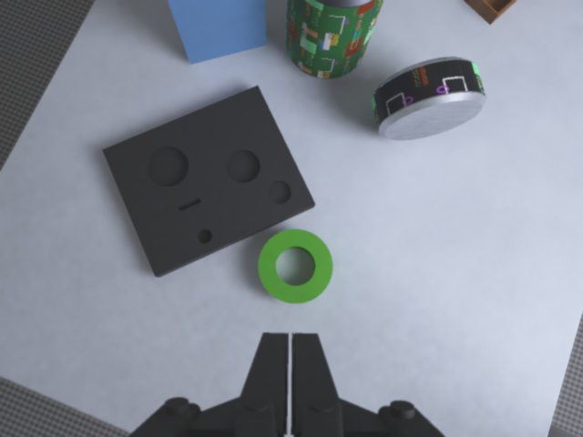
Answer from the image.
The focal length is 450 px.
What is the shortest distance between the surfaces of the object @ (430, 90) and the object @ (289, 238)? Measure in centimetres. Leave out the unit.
10

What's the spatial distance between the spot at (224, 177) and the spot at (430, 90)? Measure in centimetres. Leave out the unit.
17

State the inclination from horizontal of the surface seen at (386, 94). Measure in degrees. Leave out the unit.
63

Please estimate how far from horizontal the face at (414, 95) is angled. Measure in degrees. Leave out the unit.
33

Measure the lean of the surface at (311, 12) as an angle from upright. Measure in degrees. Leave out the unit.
0

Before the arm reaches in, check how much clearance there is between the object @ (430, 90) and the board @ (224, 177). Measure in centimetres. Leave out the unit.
7

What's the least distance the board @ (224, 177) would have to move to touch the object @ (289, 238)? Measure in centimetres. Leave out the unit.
1

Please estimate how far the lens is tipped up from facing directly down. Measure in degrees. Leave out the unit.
10

